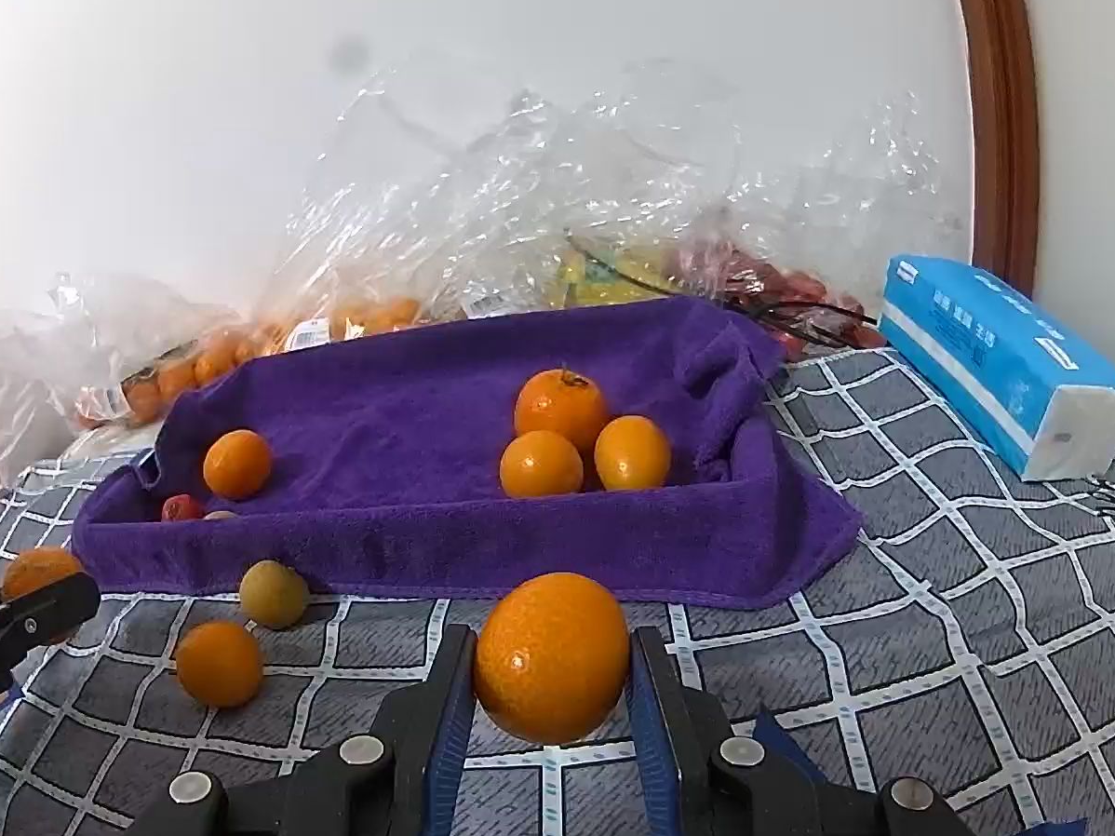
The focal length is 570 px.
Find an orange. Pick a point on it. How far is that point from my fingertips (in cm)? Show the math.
Where the fingertips would meet: at (556, 654), depth ≈ 12.9 cm
Orange: at (553, 642), depth ≈ 10.5 cm
Forward = object depth − fingertip depth = 10.5 − 12.9 = -2.4 cm
Right of the fingertips ≈ -0.1 cm
Down from the fingertips ≈ -0.9 cm
Distance = √(forward² + right² + down²) = √((-2.4)² + (-0.1)² + (-0.9)²) = 2.6 cm
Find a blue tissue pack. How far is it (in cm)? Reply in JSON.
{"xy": [1040, 395], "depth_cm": 18.1}
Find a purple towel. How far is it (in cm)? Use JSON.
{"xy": [388, 432], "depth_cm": 32.1}
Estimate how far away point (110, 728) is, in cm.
16.5
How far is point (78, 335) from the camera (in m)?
0.32
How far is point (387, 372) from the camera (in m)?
0.37
